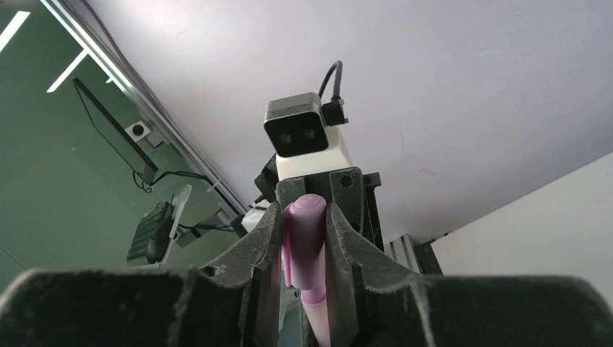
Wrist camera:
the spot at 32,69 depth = 0.77 metres
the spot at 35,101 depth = 0.80 metres
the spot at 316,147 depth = 0.23 metres
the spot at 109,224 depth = 0.96 metres
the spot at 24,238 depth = 1.02 metres
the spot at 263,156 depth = 0.72 metres
